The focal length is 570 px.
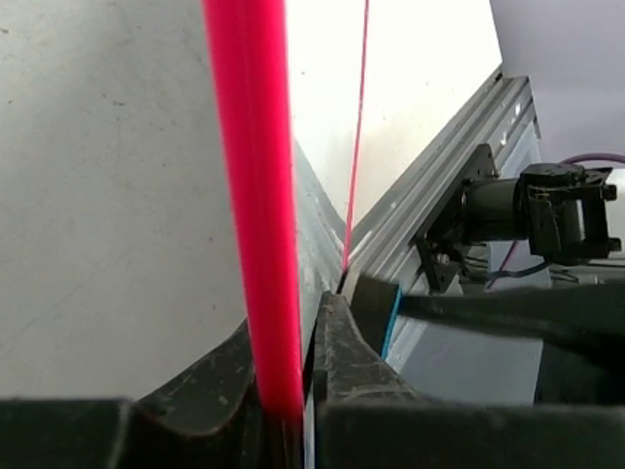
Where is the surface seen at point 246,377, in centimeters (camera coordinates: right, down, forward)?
(-1.0, 2.3, 9.0)

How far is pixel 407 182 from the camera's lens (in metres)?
0.507

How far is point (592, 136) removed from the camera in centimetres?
77.1

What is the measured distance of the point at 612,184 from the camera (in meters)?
0.468

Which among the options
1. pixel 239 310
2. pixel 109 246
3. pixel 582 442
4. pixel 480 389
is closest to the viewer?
pixel 582 442

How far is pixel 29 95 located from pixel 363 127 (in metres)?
0.263

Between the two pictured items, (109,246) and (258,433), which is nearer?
(258,433)

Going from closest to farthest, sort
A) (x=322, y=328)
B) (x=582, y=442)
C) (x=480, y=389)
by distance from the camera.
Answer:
1. (x=582, y=442)
2. (x=322, y=328)
3. (x=480, y=389)

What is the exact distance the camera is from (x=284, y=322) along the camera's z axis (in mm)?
75

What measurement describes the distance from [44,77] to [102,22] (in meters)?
0.043

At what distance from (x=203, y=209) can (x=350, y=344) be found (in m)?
0.223

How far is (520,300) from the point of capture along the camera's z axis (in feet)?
0.566

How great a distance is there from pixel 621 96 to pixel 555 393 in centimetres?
65.5

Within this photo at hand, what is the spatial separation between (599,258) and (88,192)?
1.382 ft

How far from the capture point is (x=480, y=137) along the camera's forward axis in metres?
0.643

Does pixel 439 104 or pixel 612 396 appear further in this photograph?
pixel 439 104

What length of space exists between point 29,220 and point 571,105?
2.360 ft

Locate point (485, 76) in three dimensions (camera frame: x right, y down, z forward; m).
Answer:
(0.203, -0.184, 0.665)

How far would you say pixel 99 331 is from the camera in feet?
0.868

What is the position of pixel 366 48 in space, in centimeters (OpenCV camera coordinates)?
(4.3, -14.8, 45.6)

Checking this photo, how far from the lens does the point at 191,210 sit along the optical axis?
31.1cm

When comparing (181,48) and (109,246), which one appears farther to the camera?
(181,48)

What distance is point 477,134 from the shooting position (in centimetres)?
63.7
